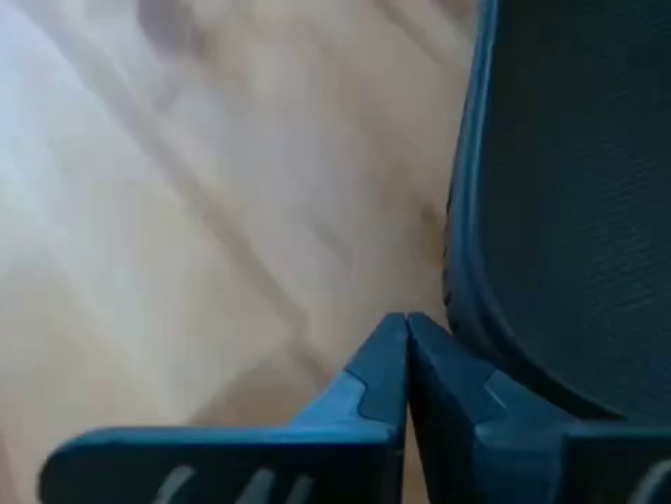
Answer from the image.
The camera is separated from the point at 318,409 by 6.2cm.
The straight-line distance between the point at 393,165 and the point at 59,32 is 11.4cm.
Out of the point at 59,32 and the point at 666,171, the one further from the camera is the point at 59,32.
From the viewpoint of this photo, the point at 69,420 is 11.8cm away.
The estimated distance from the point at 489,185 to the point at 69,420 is 12.3cm.
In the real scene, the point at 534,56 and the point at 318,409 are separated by 11.3cm, point to point.
